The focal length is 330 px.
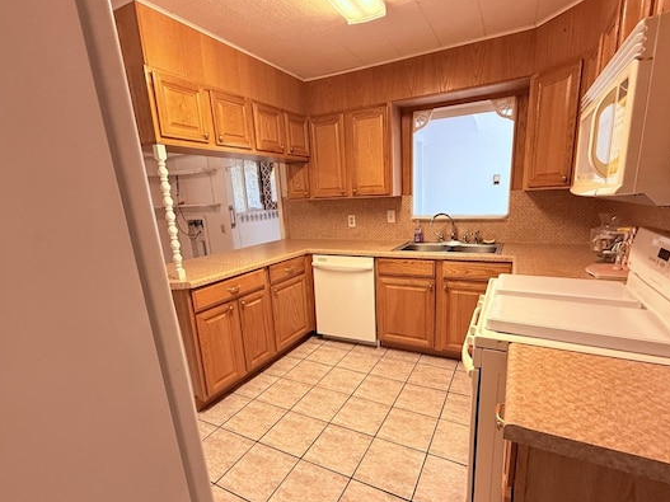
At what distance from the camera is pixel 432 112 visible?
9.66 feet

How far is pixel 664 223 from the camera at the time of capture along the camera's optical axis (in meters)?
1.51

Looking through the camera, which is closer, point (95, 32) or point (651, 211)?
point (95, 32)

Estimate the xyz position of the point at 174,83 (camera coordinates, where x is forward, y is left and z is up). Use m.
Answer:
(2.06, 0.93, 0.98)

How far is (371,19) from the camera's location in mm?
2072

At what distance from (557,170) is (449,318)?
126cm

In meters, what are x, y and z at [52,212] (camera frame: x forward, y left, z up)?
(0.45, 0.36, 0.05)

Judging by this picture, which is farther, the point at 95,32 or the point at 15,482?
the point at 95,32

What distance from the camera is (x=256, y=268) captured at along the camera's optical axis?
7.98ft

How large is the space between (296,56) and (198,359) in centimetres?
234

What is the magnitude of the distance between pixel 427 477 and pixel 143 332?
5.10 feet

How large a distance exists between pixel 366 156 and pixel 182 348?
2577 millimetres

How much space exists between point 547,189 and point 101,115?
8.99 feet

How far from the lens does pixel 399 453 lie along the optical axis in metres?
1.67

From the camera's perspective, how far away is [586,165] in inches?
57.5

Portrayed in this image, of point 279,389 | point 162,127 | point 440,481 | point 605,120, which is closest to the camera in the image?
point 605,120

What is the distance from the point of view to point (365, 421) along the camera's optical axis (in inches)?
75.8

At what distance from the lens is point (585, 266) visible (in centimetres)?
178

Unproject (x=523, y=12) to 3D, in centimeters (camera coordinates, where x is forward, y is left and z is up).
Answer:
(210, -119, 149)

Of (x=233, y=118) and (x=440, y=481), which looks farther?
(x=233, y=118)

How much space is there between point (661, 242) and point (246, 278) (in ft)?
7.13

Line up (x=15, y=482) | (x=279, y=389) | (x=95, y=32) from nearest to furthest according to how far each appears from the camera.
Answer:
1. (x=15, y=482)
2. (x=95, y=32)
3. (x=279, y=389)

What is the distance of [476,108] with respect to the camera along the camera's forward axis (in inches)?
110
